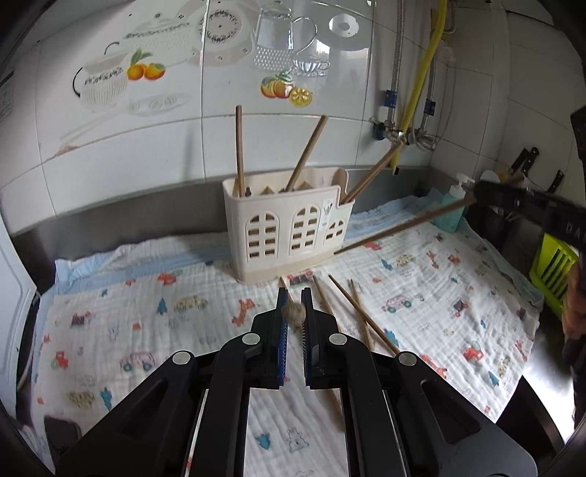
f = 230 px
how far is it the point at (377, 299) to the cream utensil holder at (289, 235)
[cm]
16.5
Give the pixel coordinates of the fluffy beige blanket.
Not visible.
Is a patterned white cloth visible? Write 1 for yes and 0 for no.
1
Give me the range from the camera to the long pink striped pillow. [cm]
Not found.
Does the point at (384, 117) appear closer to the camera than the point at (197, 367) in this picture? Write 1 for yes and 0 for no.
0
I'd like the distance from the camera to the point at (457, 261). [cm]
40.6
